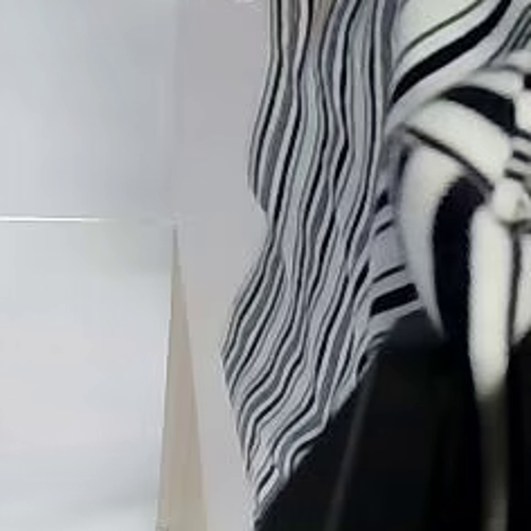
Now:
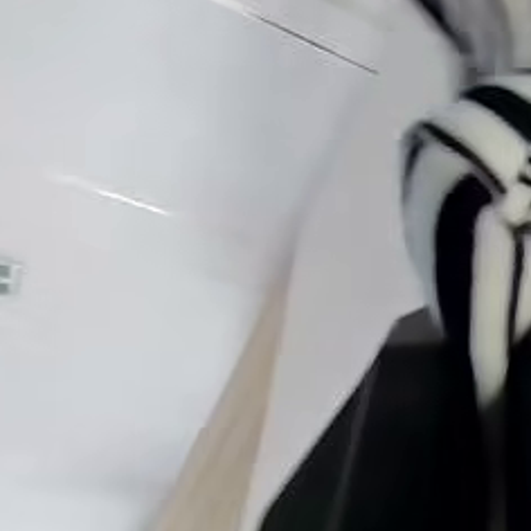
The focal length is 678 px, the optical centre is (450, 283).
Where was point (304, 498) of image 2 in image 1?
on the gripper
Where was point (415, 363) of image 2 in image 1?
on the gripper
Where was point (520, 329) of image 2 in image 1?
on the gripper
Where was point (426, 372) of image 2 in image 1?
on the gripper
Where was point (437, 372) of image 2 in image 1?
on the gripper
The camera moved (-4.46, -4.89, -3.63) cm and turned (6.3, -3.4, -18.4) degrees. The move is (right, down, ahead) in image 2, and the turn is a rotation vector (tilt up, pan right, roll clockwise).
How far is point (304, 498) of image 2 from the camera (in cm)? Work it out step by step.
In image 1: it moves with the camera, so can't triangulate
Estimated depth ≈ 6.1 cm
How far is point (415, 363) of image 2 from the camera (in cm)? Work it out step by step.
In image 1: it moves with the camera, so can't triangulate
Estimated depth ≈ 6.8 cm
